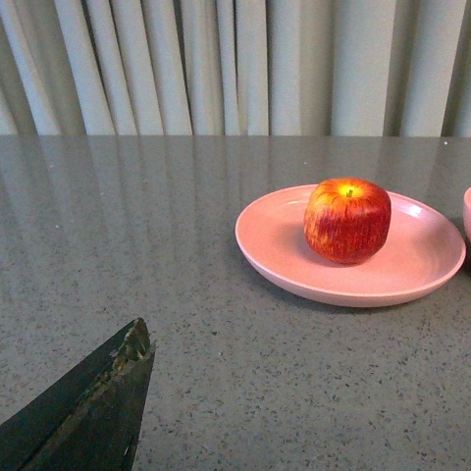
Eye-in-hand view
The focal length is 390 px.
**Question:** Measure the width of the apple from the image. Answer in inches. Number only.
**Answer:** 2.6

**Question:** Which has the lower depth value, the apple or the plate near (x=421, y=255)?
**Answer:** apple

